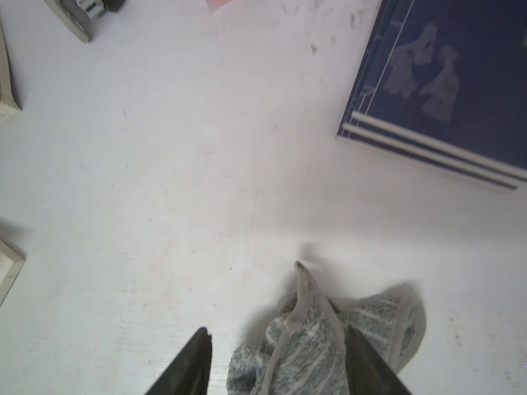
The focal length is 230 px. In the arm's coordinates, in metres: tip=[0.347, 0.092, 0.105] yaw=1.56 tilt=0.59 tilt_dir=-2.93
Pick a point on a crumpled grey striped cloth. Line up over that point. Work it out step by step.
Crumpled grey striped cloth: at (309, 347)
Going straight down, the gripper lands at: (288, 290)
Error right in the image ~ 0.016 m
Error up in the image ~ -0.018 m
Image right, in the arm's axes = (cos(yaw), sin(yaw)) = (cos(1.56), sin(1.56)) = (0.011, 1.000)
Image up, in the arm's axes = (-sin(yaw), cos(yaw)) = (-1.000, 0.011)
Move = error right * image right + error up * image up = 0.016 * (0.011, 1.000) + (-0.018) * (-1.000, 0.011) = (0.018, 0.016) m
New position = tip + move = (0.347, 0.092) + (0.018, 0.016) = (0.365, 0.108) m
Length of the move = sqrt(0.018**2 + 0.016**2) = 0.024 m
Lined up before the move (within 0.02 m)? 0.024 >= 0.02, so no
